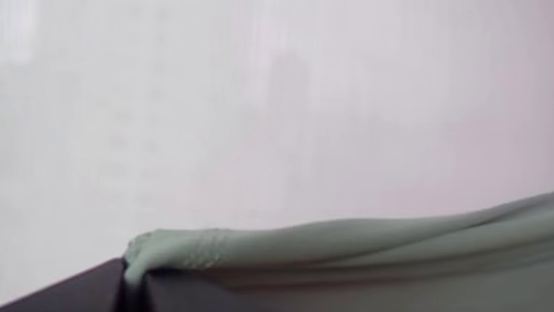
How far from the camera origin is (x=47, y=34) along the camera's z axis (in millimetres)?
339

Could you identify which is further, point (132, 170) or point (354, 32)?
point (354, 32)

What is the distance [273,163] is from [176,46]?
135 mm

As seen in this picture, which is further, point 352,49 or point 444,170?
point 444,170

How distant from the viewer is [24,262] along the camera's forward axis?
1.148 feet

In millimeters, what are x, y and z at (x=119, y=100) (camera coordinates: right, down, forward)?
(-130, -47, 368)

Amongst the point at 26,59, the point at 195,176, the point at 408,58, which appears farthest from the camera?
the point at 408,58

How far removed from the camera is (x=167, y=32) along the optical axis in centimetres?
37.6

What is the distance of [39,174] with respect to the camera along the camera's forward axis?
0.35 m

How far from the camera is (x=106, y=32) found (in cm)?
35.8

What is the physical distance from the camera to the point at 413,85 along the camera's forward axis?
472 millimetres

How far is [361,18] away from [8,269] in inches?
15.89

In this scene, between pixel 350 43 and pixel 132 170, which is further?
pixel 350 43

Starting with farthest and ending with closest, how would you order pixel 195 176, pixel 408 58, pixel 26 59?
1. pixel 408 58
2. pixel 195 176
3. pixel 26 59

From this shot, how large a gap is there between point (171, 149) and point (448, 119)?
305 millimetres

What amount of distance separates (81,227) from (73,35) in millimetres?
165

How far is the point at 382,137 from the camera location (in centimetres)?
46.4

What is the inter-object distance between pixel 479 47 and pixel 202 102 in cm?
33.9

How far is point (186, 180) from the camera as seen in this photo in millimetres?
396

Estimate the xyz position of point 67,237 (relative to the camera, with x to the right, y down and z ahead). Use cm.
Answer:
(-17.5, 7.1, 36.3)

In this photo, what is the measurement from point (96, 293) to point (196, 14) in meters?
0.35

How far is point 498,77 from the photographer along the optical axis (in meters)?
0.52

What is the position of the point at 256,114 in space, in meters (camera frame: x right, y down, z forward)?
(-0.018, -0.036, 0.412)
